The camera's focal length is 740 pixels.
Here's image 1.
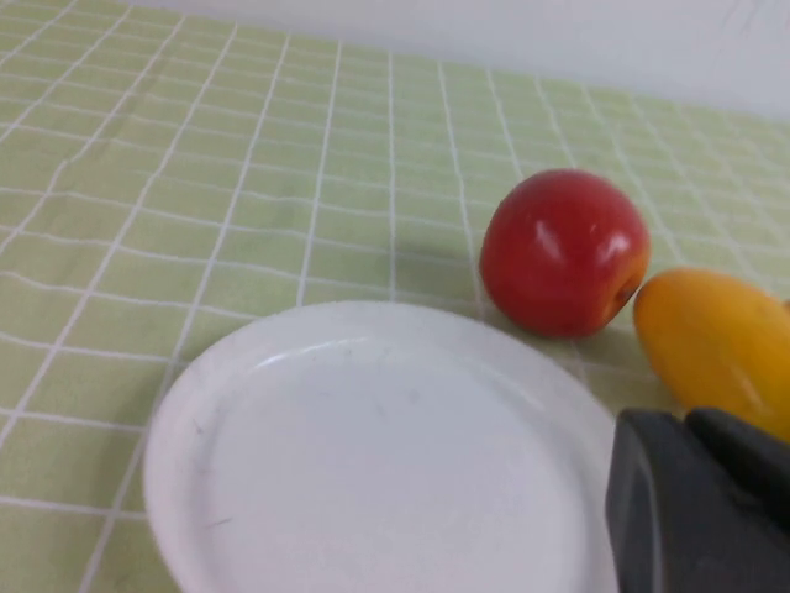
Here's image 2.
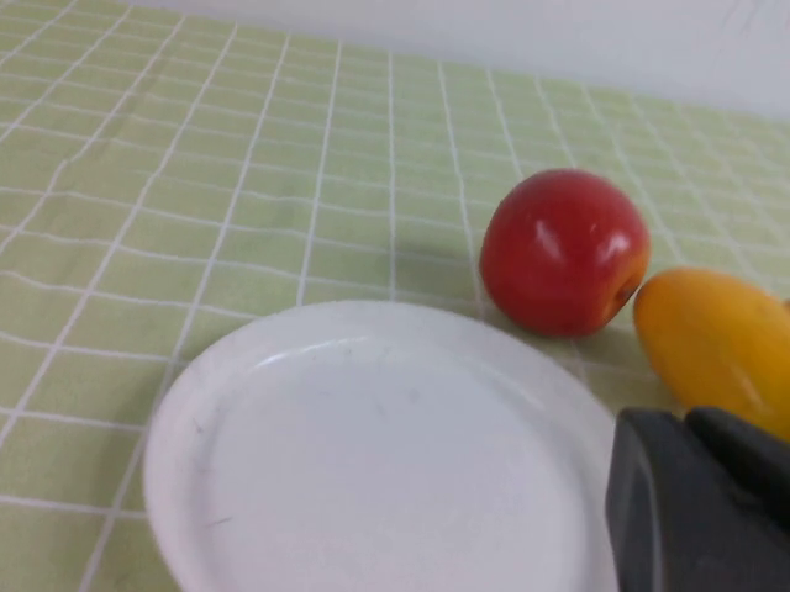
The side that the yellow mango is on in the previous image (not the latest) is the right.
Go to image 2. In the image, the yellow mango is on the right.
